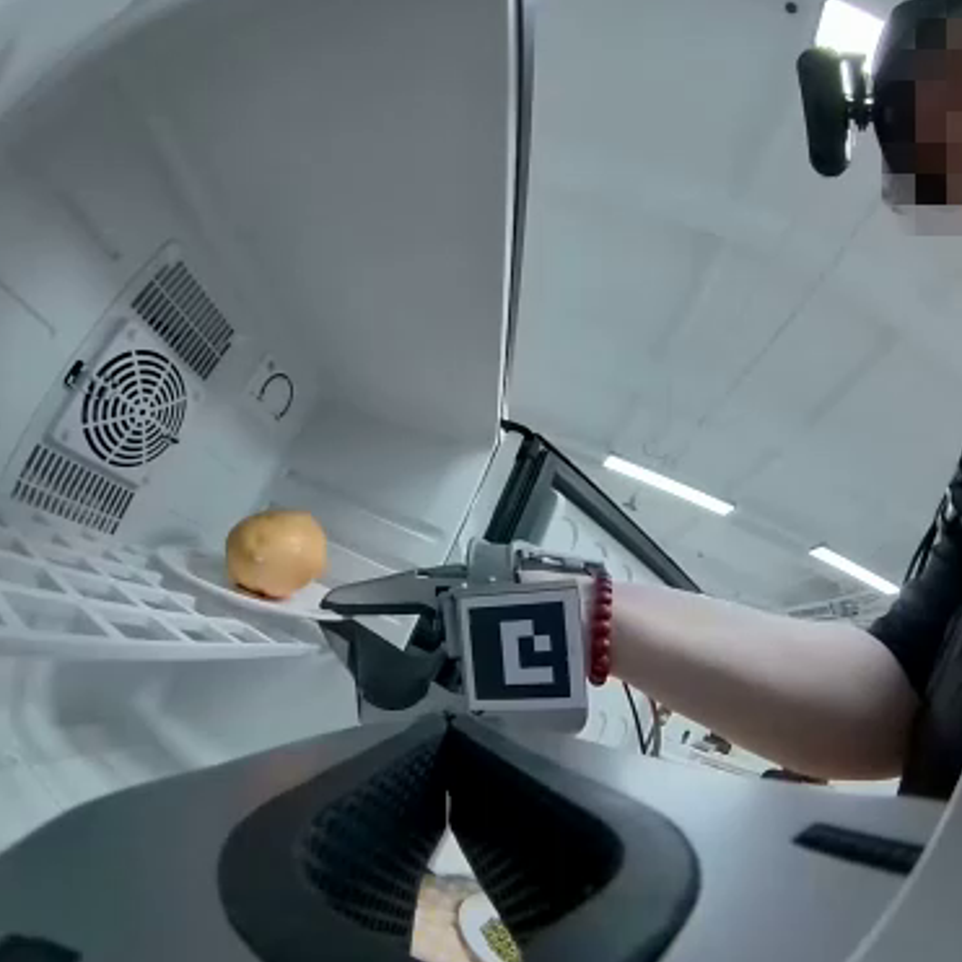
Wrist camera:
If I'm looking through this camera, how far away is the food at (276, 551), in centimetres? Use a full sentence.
The food at (276, 551) has a depth from the camera of 25.0 cm.

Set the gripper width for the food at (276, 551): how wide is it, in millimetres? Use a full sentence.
To fit around the food at (276, 551), the fingers should spread 68 mm.

